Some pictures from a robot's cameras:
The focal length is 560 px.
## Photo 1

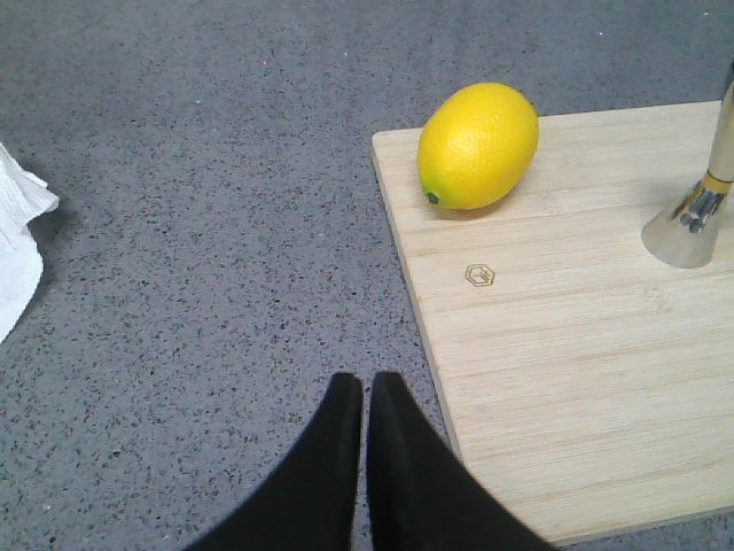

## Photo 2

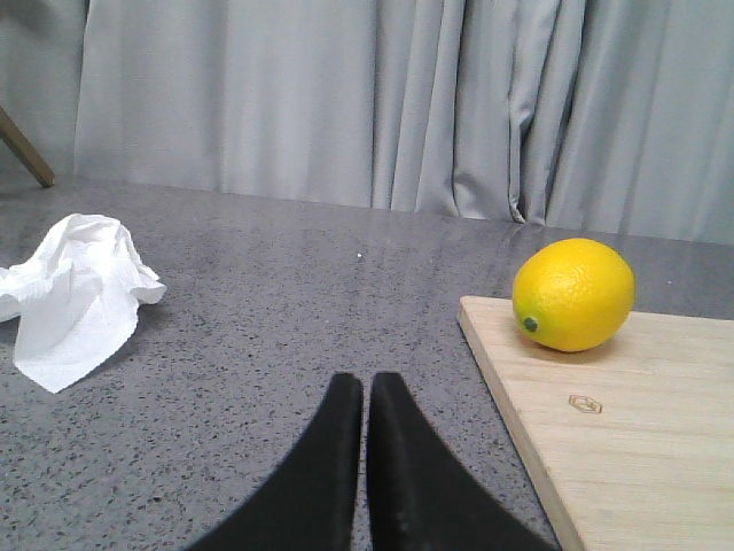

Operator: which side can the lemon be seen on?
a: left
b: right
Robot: b
